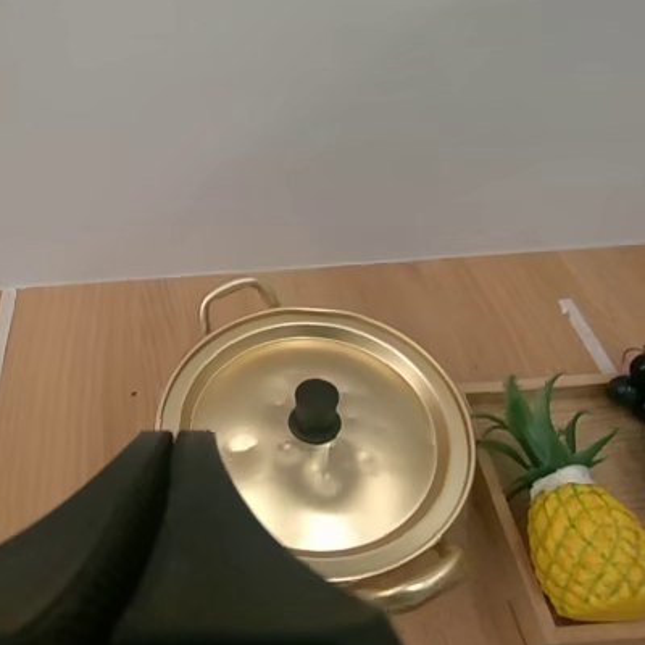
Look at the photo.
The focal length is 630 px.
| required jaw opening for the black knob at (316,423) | 2cm |
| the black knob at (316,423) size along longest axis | 3cm |
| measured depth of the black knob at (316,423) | 32cm |
